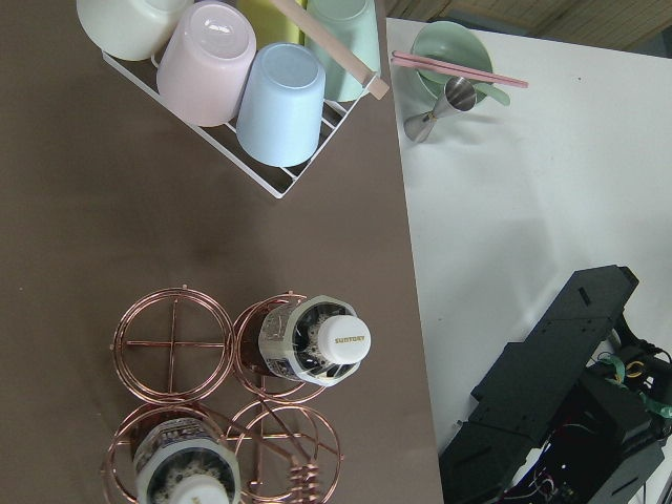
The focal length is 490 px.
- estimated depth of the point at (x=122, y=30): 0.38 metres
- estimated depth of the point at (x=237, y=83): 0.38 metres
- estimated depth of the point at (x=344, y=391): 0.51 metres
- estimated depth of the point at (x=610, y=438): 0.51 metres
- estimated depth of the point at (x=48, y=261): 0.44 metres
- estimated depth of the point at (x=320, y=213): 0.54 metres
